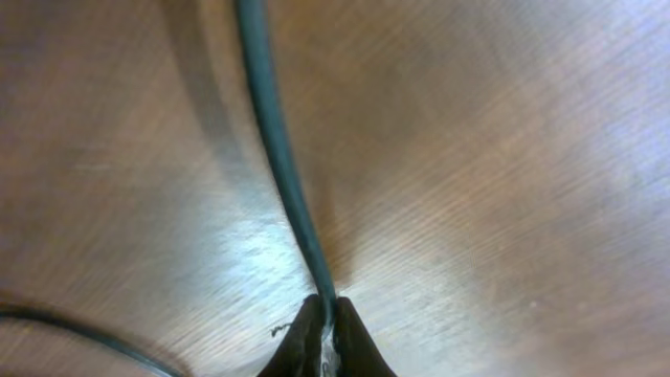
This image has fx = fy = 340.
By my estimate, the point at <454, 266> is 9.6 cm from the camera.
The point at <317, 272> sits 9.2 cm from the camera.
The distance between the lens and the point at <579, 80> is 6.1 cm.
The distance between the camera and the point at <333, 153> comes out to 6.8 cm.
In terms of distance to the camera, between the point at <32, 177> and the point at <405, 348> the larger belongs to the point at <405, 348>.
In the real scene, the point at <579, 80> and the point at <317, 272> are separated by 7.2 cm, point to point.
The point at <454, 266> and the point at <32, 177> sit about 10.2 cm from each other.
Looking through the camera, the point at <268, 172> is about 7.0 cm away.
